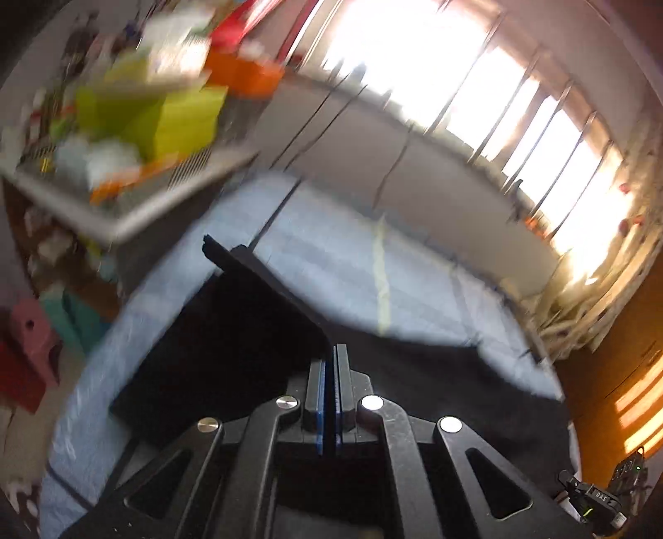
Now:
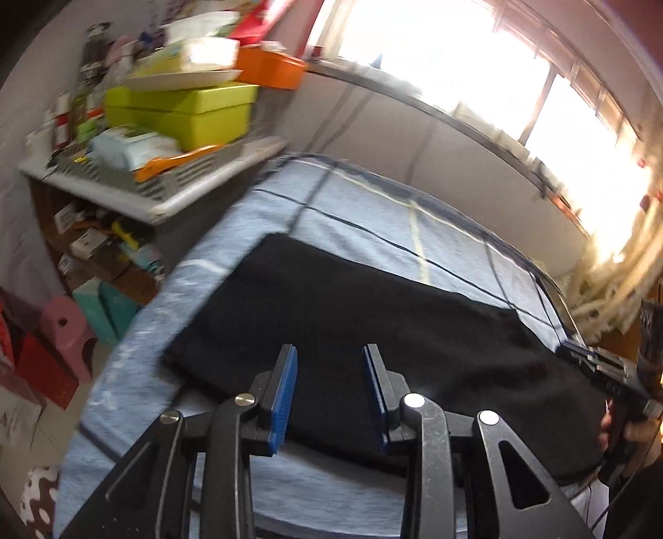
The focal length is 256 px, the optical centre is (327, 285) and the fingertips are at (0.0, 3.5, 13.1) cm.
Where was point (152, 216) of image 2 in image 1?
[108, 236]
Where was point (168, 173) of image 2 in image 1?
[124, 191]
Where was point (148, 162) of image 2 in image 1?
[104, 181]
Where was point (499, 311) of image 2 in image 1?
[458, 350]
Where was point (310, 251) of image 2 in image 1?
[262, 283]
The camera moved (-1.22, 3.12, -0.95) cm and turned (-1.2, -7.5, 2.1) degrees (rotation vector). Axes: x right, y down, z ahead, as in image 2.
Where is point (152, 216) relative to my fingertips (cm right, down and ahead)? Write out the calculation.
Same point in image 1: (108, 236)
Lens distortion: too large to triangulate
Estimated depth ≈ 24.1 cm
Right of the camera ≈ -20.5 cm
Down from the camera ≈ -8.1 cm
From the fingertips = (right, down, depth) − fingertips = (-20.5, -8.1, 24.1) − (0.0, 3.5, 13.1) = (-20.5, -11.6, 11.0) cm
Would closing now pinch that exact spot? no
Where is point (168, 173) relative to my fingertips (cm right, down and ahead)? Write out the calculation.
Same point in image 1: (124, 191)
Lens distortion: too large to triangulate
Estimated depth ≈ 23.3 cm
Right of the camera ≈ -18.4 cm
Down from the camera ≈ -12.9 cm
From the fingertips = (right, down, depth) − fingertips = (-18.4, -12.9, 23.3) − (0.0, 3.5, 13.1) = (-18.4, -16.4, 10.2) cm
Would closing now pinch that exact spot? no
